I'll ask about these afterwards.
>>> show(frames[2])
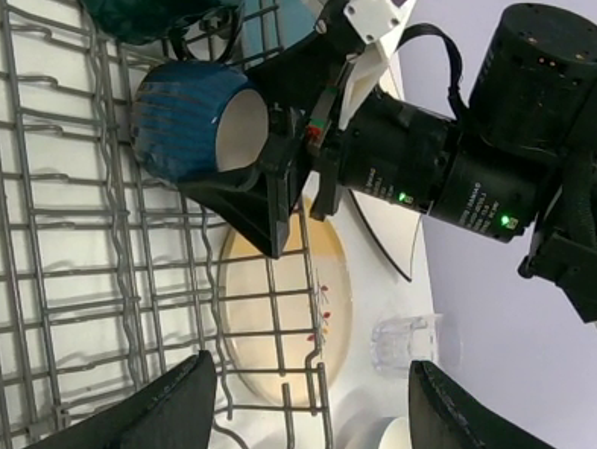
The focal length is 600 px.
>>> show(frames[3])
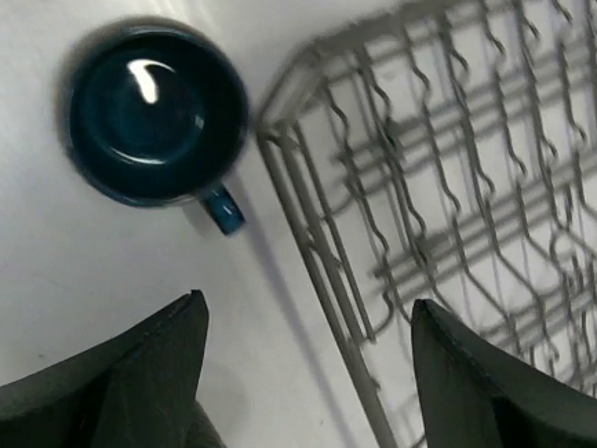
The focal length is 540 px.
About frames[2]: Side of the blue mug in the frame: left.
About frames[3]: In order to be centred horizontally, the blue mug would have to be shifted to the right.
